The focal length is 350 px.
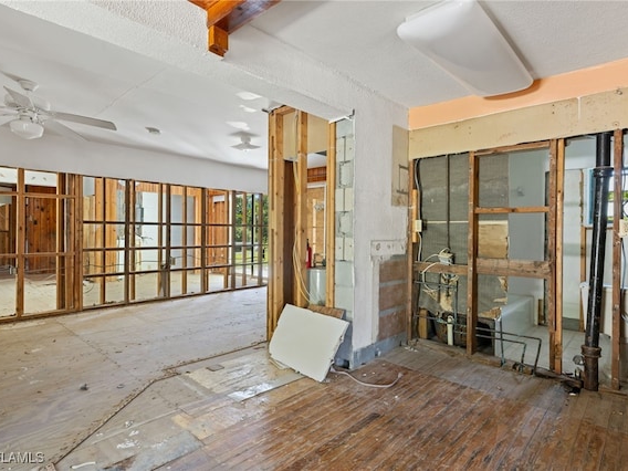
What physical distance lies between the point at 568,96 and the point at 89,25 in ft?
11.1

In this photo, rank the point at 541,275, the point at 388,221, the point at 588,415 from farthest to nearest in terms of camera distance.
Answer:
the point at 388,221 > the point at 541,275 > the point at 588,415

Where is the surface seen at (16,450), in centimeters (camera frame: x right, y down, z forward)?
(-170, 123, 204)

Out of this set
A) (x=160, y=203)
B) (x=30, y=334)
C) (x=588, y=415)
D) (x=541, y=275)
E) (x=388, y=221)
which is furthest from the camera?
(x=160, y=203)

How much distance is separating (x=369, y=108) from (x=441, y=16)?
131 cm

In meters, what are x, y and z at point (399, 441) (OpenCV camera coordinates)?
(0.51, 1.23, 2.08)

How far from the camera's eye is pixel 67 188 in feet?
17.9

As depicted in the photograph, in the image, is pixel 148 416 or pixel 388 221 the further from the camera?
pixel 388 221

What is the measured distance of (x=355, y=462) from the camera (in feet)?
6.21

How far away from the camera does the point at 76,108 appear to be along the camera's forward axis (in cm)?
419

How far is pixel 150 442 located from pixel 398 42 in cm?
304

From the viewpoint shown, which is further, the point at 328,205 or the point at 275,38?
the point at 328,205

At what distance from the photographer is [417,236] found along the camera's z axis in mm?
3809

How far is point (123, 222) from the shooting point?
19.3 ft

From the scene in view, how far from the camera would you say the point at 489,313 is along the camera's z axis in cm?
338

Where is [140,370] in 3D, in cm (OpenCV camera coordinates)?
(-156, 123, 320)

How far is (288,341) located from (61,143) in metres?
4.67

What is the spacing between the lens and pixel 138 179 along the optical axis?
20.0 ft

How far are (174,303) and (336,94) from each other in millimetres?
4860

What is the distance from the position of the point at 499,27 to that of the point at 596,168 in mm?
1416

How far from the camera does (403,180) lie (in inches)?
148

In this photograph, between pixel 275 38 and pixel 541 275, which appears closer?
pixel 275 38

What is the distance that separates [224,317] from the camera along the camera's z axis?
5.17 metres
